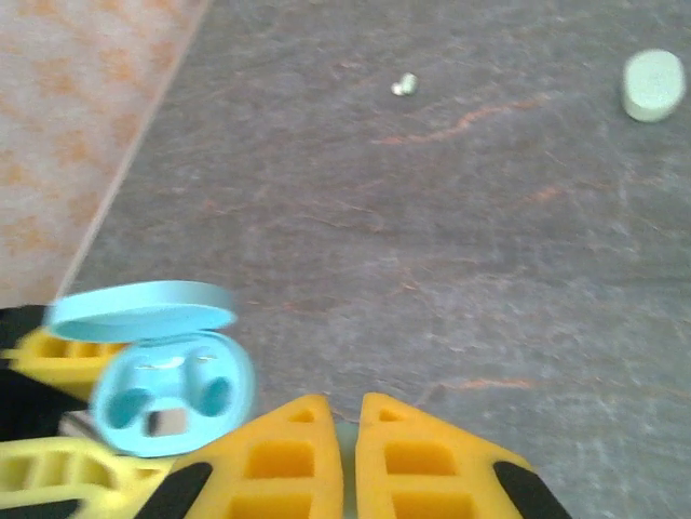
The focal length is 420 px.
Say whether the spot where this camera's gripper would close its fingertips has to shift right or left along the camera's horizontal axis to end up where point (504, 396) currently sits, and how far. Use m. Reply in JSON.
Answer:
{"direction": "right", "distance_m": 0.125}

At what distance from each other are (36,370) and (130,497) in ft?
0.193

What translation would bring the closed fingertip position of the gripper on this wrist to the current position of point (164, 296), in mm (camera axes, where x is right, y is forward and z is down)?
(-56, 33, -23)

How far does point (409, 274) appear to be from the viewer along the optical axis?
1.319 ft

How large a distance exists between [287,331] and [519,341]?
0.220m

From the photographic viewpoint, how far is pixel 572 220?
0.365 m

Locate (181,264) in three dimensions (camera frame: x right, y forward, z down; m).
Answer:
(-0.203, 0.508, 0.010)

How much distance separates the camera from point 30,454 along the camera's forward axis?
0.448 feet

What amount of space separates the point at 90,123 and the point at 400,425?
2.360 feet

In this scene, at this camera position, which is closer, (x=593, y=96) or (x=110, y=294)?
(x=110, y=294)

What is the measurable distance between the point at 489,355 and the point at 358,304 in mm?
128

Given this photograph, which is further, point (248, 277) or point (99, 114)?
point (99, 114)

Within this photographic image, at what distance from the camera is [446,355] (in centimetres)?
36.7

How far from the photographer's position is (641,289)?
0.331 metres

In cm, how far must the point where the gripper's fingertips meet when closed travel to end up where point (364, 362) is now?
30.5

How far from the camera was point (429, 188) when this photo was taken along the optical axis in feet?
1.389

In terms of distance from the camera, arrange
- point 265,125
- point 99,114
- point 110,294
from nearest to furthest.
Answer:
point 110,294
point 265,125
point 99,114

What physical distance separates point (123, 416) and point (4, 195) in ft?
1.878

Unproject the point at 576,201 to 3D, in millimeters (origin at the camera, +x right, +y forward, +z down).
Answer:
(199, 369, -48)

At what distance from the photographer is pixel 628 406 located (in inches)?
12.20

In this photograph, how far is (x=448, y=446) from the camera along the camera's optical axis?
70mm

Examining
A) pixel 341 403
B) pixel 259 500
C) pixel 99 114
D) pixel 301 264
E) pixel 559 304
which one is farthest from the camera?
pixel 99 114

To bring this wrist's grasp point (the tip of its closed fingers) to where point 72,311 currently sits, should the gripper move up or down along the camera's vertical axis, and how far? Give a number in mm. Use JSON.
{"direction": "up", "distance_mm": 18}

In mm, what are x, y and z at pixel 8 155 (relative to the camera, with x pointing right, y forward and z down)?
(-449, 549, -132)

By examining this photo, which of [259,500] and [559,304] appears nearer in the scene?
[259,500]

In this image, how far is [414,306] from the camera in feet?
1.284

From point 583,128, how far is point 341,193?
241 mm
